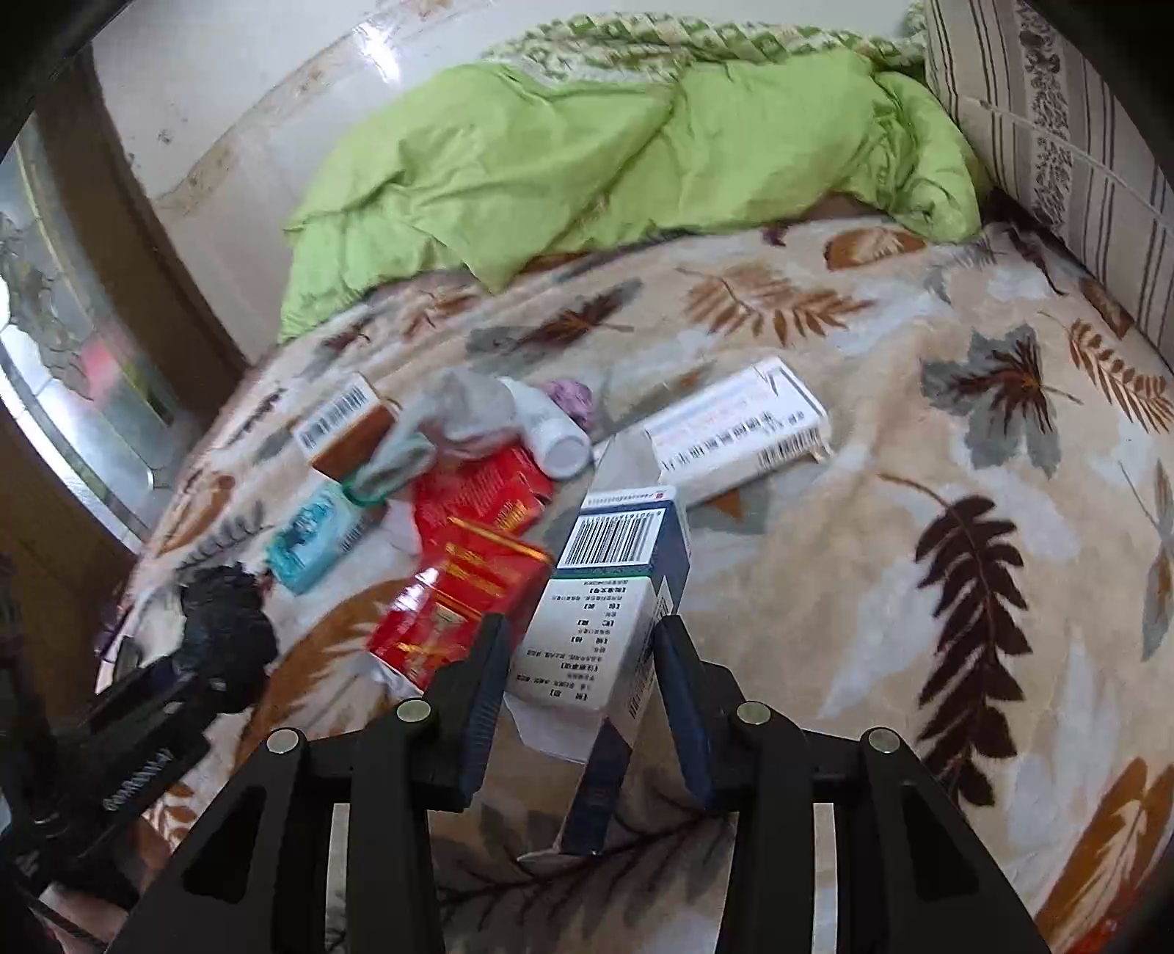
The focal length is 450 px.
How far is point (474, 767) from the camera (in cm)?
7.1
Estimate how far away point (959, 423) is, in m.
0.178
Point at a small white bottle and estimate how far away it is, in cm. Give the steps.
Pixel: (560, 448)
Edges: (522, 442), (558, 407)
Size in the image = √((558 - 522)² + (442 - 407)²) = 50 px
True size ≈ 2.7 cm
Distance from the camera = focal length · true size / size in the image = 450 · 2.7 / 50 = 24.3 cm
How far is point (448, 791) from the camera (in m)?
0.063
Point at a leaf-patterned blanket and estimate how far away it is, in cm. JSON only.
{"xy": [910, 597], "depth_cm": 13.7}
